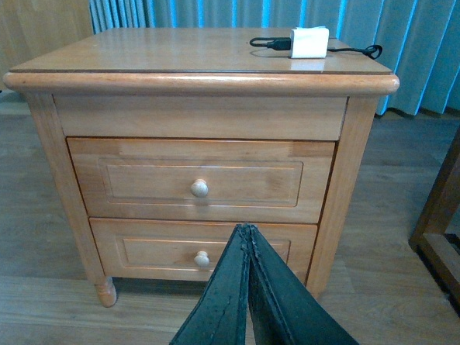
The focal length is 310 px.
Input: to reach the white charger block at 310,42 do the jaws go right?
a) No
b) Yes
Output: b) Yes
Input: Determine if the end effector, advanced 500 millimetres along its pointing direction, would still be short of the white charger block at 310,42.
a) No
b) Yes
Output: a) No
